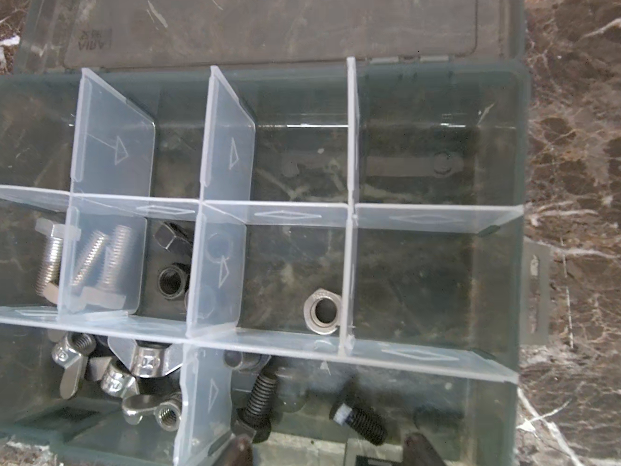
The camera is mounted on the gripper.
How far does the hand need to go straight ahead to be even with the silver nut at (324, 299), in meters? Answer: 0.103
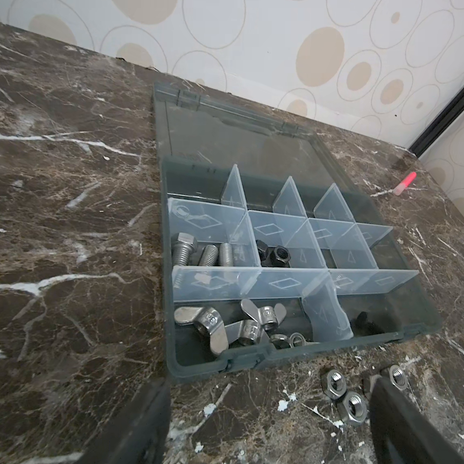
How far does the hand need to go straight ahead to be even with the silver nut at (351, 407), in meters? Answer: 0.104
